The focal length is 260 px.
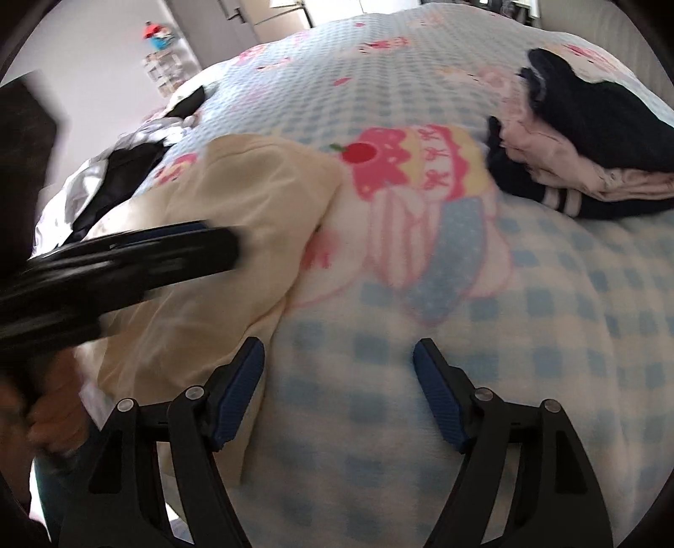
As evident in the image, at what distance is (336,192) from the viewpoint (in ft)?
0.609

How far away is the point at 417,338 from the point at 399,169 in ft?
0.436

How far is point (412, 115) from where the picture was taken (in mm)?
229

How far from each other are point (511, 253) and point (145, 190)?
513 mm

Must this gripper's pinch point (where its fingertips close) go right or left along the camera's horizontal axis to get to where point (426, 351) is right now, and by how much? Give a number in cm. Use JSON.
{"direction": "right", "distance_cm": 3.5}

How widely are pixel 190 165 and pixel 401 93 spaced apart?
316mm

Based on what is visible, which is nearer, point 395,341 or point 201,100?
point 395,341

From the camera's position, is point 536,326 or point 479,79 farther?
point 479,79

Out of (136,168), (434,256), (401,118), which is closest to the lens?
(434,256)

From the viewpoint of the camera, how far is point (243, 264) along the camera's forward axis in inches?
4.91

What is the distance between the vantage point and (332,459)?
9.1 cm

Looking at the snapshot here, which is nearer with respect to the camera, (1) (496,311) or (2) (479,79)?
(1) (496,311)

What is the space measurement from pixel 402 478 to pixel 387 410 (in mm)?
31

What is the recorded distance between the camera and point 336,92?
0.315 m

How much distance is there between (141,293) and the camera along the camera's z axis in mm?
71

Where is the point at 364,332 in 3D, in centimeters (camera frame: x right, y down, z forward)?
(1.4, 2.7, 12.0)

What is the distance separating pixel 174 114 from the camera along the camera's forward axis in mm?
596

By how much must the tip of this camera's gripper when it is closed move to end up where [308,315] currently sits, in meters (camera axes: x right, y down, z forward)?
(-0.015, -0.016, 0.004)

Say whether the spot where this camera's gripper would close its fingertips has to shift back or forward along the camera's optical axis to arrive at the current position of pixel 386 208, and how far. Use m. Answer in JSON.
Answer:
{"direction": "forward", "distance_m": 0.034}

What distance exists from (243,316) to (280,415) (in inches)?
2.03

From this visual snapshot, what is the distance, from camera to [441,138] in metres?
0.195

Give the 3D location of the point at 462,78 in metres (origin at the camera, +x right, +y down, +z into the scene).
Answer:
(0.187, -0.290, 0.267)

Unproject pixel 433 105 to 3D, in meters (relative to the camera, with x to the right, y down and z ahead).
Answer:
(0.111, -0.191, 0.233)

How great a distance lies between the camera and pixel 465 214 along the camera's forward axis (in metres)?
0.140

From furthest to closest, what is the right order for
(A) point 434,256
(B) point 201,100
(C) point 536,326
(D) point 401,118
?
(B) point 201,100, (D) point 401,118, (A) point 434,256, (C) point 536,326

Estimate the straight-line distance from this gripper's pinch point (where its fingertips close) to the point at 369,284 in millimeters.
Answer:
36

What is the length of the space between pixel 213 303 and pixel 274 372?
0.046m
